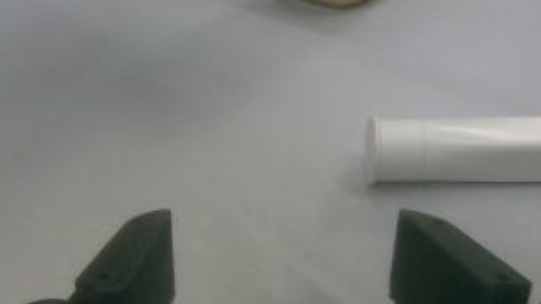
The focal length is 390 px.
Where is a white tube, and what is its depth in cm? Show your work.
Position in the image: (489, 150)
Edge pixels: (496, 117), (496, 182)
Apparent size = 182 - 117 = 65 px
True size: about 2.5 cm
Depth = focal length * true size / apparent size = 390 * 2.5 / 65 = 15.0 cm
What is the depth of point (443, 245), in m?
0.079
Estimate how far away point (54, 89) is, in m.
0.251
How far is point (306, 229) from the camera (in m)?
0.155
